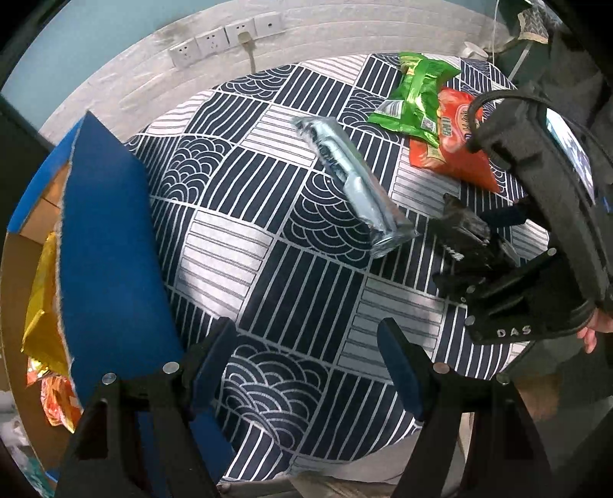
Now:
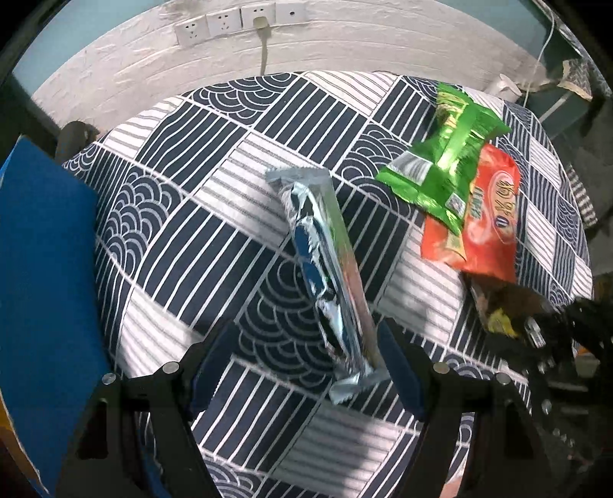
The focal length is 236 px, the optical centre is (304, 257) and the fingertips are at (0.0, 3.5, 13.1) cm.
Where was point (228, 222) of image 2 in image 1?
[270, 156]
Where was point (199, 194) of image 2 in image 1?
[243, 143]
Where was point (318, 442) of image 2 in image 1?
[374, 318]
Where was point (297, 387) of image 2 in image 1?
[344, 263]
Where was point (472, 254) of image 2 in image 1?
[450, 159]
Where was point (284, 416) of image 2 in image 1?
[339, 292]
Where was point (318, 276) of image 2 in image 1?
[343, 169]
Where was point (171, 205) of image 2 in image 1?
[225, 151]
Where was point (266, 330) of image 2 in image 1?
[312, 220]
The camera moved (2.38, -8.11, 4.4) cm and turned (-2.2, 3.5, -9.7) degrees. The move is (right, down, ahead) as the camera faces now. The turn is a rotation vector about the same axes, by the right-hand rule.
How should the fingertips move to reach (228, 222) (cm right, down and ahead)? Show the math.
Match in image 1: (270, 156)
Lens distortion: too large to triangulate
Depth by eye ≈ 14.8 cm
Right of the camera ≈ -5.0 cm
Down from the camera ≈ -2.3 cm
From the fingertips = (right, down, depth) − fingertips = (-5.0, -2.3, 14.8) − (0.0, 3.5, 13.1) = (-5.0, -5.8, 1.7) cm
Would the fingertips close on that exact spot? no
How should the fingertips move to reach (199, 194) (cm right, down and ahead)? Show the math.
Match in image 1: (243, 143)
Lens distortion: too large to triangulate
Depth by eye ≈ 14.6 cm
Right of the camera ≈ -7.3 cm
Down from the camera ≈ -4.4 cm
From the fingertips = (right, down, depth) − fingertips = (-7.3, -4.4, 14.6) − (0.0, 3.5, 13.1) = (-7.3, -7.9, 1.5) cm
Would the fingertips close on that exact spot? no
